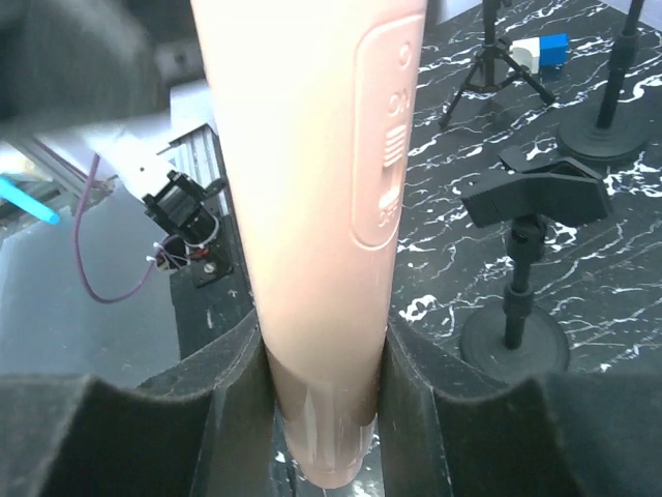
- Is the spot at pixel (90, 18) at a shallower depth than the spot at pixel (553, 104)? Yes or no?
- Yes
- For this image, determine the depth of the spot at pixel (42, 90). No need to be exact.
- 92 millimetres
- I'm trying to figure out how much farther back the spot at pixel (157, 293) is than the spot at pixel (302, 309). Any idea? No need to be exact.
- 580 millimetres
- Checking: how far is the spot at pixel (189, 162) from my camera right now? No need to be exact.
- 833 millimetres
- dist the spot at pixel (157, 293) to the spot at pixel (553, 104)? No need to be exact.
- 687 millimetres
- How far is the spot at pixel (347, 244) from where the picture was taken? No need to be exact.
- 71 millimetres
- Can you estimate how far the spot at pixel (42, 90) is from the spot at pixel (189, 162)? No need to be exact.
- 789 millimetres
